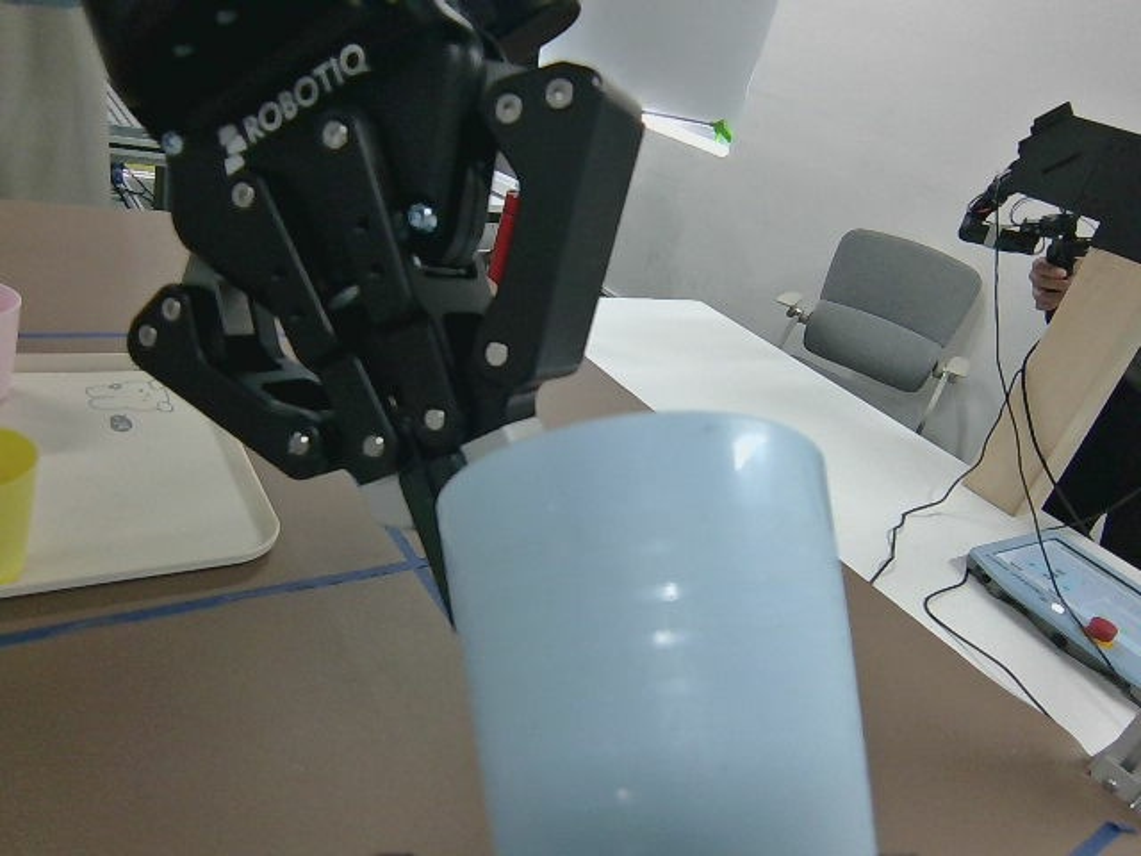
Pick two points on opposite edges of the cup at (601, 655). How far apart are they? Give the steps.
Physical size ≈ 7.0 cm
Endpoints: (468, 674), (847, 622)
Apparent size = √((847 − 468)² + (674 − 622)²) = 383 px
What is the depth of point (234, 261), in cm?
19.7
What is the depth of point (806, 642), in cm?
13.9
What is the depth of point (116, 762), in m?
0.42
